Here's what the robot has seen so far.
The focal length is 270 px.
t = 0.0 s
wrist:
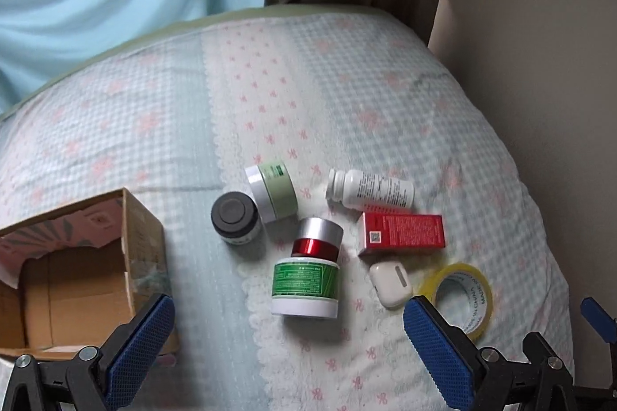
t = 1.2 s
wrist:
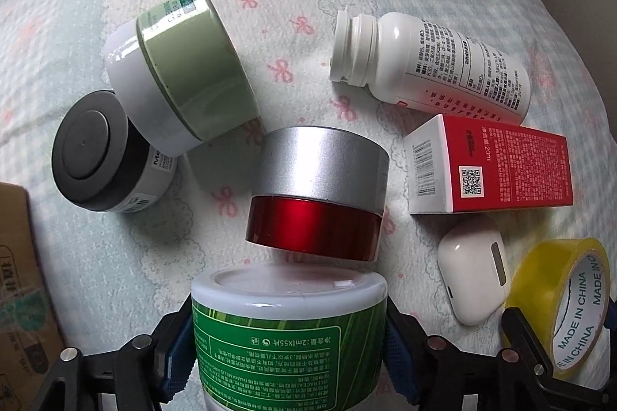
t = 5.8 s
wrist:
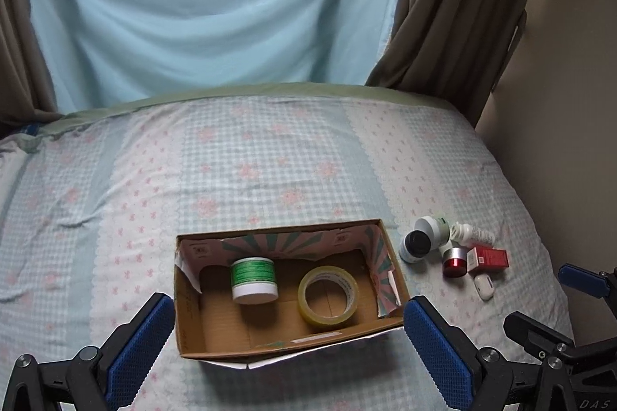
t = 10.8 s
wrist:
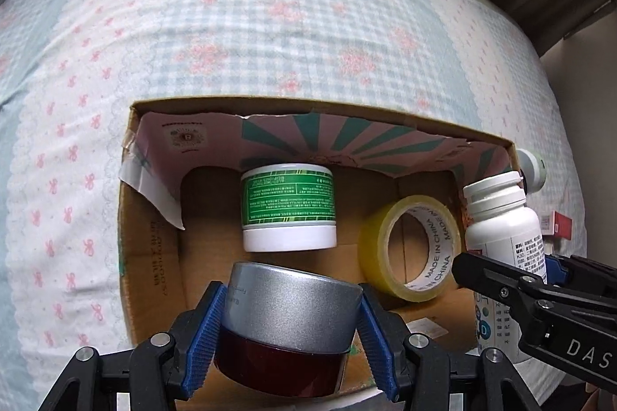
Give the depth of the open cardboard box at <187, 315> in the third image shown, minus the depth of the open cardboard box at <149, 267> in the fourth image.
7.7 inches.
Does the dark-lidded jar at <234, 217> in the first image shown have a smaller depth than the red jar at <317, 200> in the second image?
No.
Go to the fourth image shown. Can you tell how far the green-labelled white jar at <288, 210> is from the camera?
6.7 inches.
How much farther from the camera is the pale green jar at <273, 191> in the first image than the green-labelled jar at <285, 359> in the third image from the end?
8.8 inches.
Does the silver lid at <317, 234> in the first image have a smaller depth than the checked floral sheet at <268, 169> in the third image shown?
Yes.
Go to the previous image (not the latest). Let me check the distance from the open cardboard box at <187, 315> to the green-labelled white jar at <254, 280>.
4.2 inches.
